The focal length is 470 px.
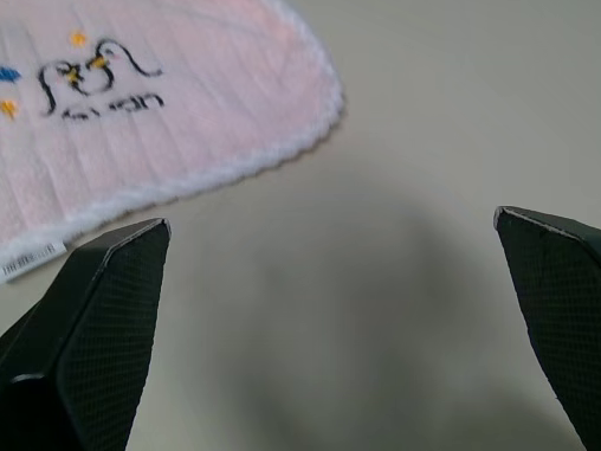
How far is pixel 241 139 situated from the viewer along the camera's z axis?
0.198 metres

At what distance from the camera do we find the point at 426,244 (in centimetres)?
18.0

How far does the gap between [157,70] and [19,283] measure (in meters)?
0.114

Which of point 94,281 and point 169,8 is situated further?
point 169,8

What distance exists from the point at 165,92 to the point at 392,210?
11.3cm

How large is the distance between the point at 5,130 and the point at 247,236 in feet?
0.342

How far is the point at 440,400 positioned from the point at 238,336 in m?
0.064

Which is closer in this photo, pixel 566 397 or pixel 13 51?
pixel 566 397

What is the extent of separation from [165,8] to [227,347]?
0.186 meters

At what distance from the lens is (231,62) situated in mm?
225

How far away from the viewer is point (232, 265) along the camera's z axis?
0.163 meters

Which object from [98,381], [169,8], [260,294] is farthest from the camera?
[169,8]

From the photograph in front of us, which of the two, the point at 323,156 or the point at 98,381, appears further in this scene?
the point at 323,156

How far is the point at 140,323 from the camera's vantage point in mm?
83

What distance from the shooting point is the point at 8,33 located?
206mm

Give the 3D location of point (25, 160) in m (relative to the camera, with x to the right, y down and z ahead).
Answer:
(-0.103, -0.024, 0.171)

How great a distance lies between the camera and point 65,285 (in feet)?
0.218

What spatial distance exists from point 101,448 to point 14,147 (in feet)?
0.484

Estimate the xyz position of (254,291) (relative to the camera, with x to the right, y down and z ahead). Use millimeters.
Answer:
(-15, 22, 158)

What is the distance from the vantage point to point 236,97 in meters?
0.212

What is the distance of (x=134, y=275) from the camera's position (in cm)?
8.1

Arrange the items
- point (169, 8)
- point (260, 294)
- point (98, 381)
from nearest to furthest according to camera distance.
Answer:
point (98, 381)
point (260, 294)
point (169, 8)

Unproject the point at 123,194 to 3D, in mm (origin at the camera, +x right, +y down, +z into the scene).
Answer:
(-66, -11, 171)
